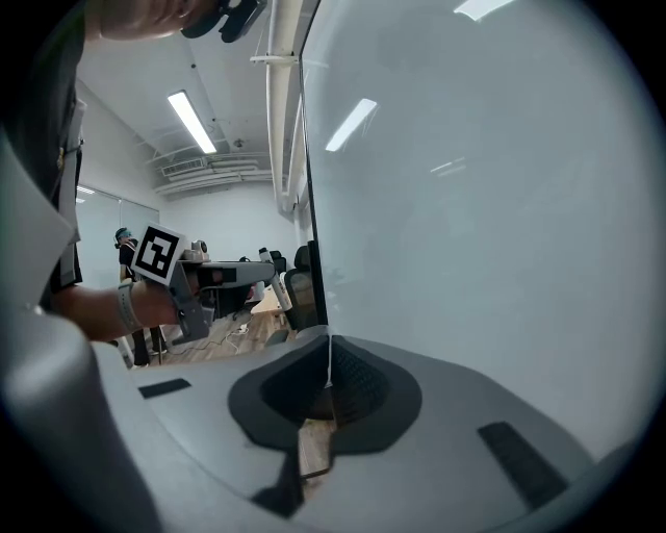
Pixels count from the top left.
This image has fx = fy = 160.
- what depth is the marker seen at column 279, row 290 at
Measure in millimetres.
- Looks like 228 mm.
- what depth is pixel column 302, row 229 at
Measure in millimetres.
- Looks like 2975 mm.
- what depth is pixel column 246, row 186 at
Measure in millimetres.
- Looks like 2932 mm.
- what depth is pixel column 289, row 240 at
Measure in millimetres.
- Looks like 3194 mm.
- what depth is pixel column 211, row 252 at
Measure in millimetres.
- Looks like 2740 mm.
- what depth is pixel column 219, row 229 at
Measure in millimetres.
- Looks like 2786 mm.
